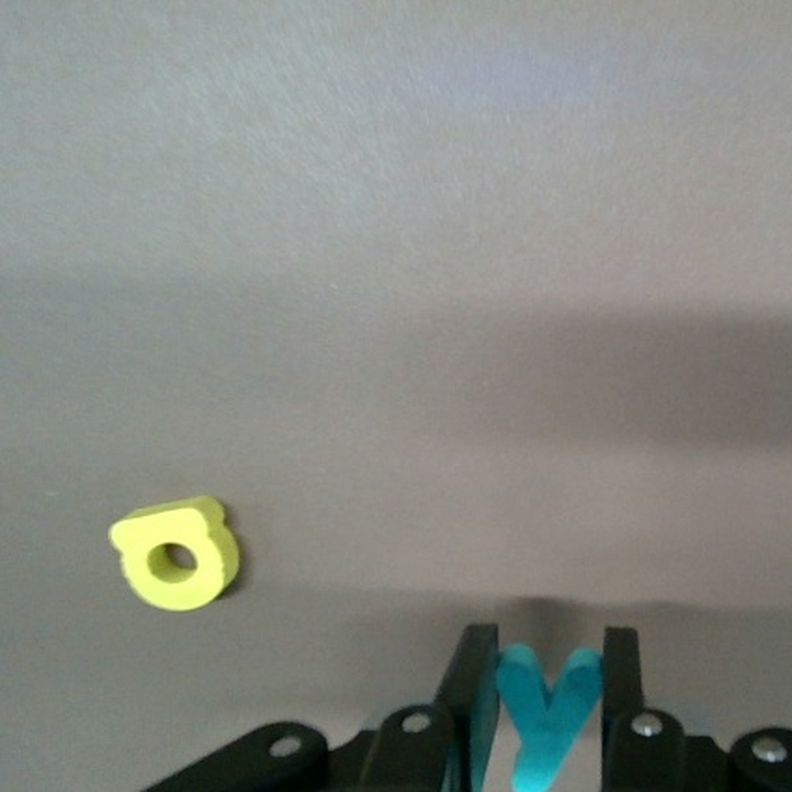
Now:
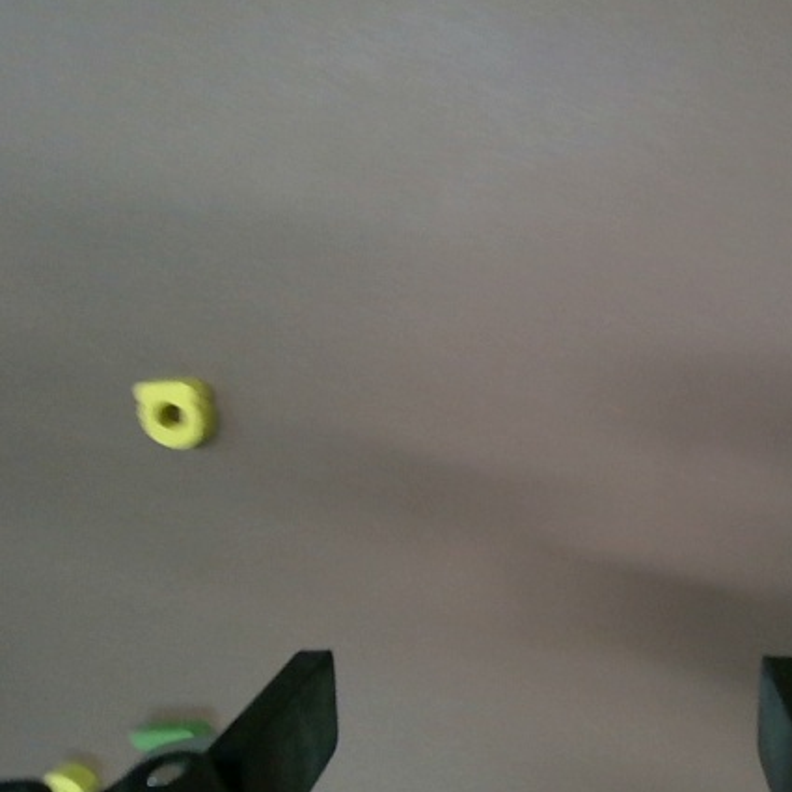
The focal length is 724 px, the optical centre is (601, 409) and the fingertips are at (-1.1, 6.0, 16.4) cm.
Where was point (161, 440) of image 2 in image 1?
[161, 602]
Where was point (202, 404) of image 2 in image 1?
[219, 534]
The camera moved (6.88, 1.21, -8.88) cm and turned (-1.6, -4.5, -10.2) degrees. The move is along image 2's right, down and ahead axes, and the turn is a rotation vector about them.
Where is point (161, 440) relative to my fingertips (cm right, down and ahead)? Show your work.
Match in image 1: (161, 602)
Lens distortion: small
Corrected for the turn = (161, 602) rotated by (1.6, 4.5, 10.2) degrees = (214, 501)
Parallax in y = 501 − 440 = 61 px
Pixels from centre = 501 − 409 = 92 px
Depth = (focal length × move down − pixels from centre × move ahead) / parallax = (724 × 1.21 − 92 × (-8.88)) / 61 = (876.04 − (-816.96)) / 61 = 1693 / 61 = 27.8 cm
Right of the camera ≈ -17.1 cm
Down from the camera ≈ 1.2 cm
From the fingertips = (right, down, depth) − fingertips = (-17.1, 1.2, 27.8) − (-1.1, 6.0, 16.4) = (-16.0, -4.8, 11.4) cm
Would the fingertips close on that exact spot? no
